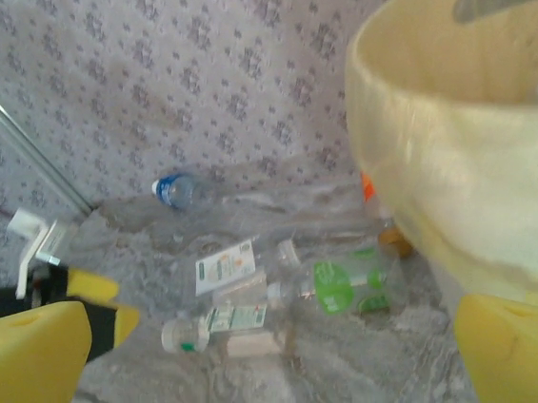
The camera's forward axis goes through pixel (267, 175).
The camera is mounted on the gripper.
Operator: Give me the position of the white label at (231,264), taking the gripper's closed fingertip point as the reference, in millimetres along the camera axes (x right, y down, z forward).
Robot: (-50, 85, 408)
